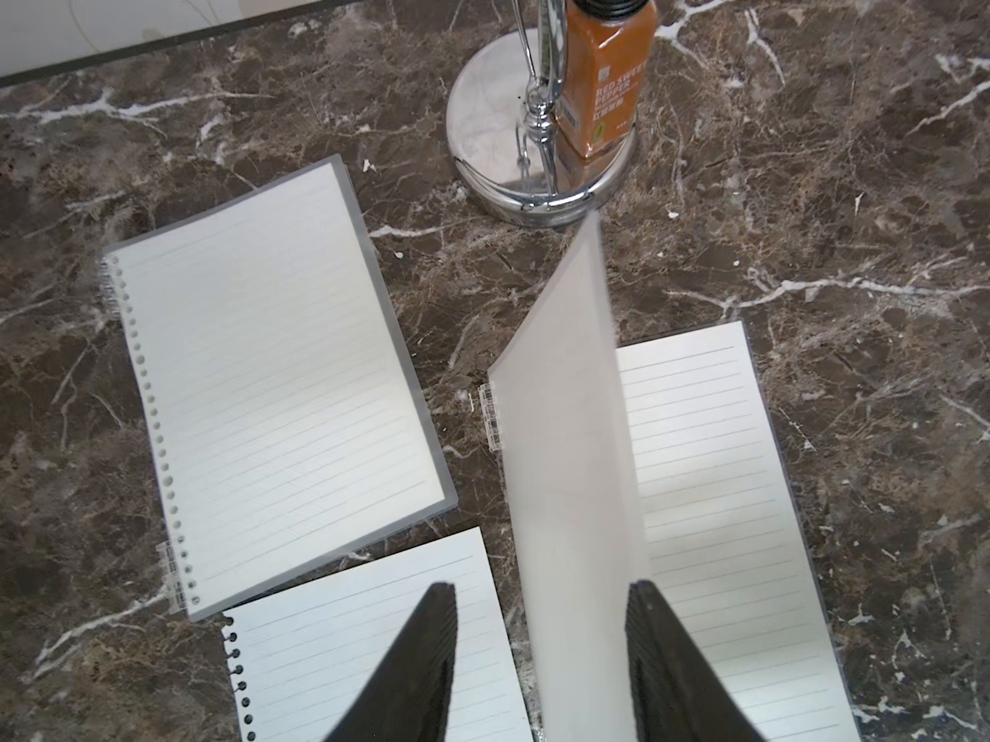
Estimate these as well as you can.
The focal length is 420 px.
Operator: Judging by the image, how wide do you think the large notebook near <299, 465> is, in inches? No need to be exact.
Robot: 7 inches
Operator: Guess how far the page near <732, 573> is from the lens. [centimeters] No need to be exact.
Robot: 27 centimeters
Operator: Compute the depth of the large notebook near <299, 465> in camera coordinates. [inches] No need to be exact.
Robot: 11 inches
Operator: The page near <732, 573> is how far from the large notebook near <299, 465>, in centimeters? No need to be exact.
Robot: 29 centimeters
